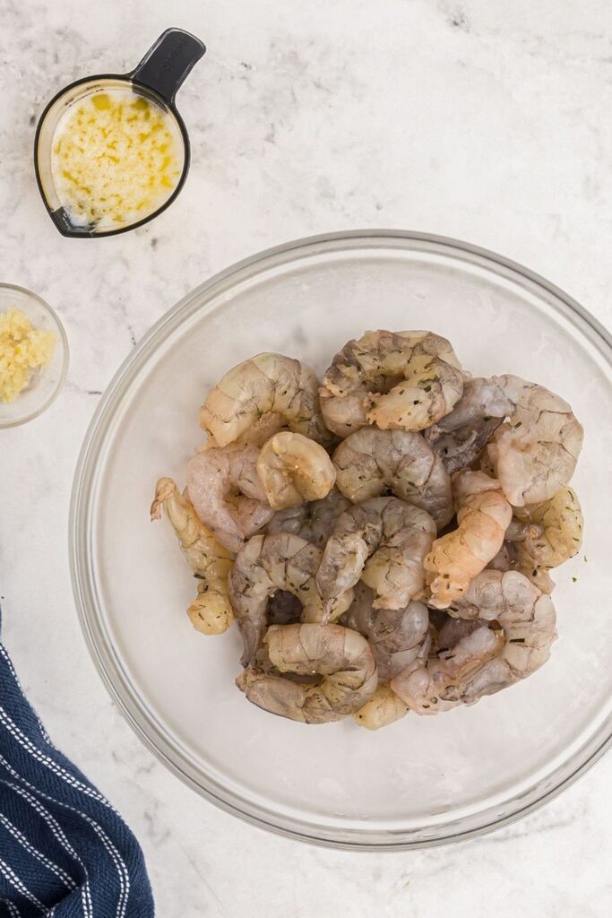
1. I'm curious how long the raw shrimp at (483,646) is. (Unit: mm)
66
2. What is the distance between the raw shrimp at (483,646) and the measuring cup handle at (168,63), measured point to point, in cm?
26.4
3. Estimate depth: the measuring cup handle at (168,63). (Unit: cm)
52.2
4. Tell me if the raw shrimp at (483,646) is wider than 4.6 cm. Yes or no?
No
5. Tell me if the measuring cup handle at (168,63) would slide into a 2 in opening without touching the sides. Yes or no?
Yes
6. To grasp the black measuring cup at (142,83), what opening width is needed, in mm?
59
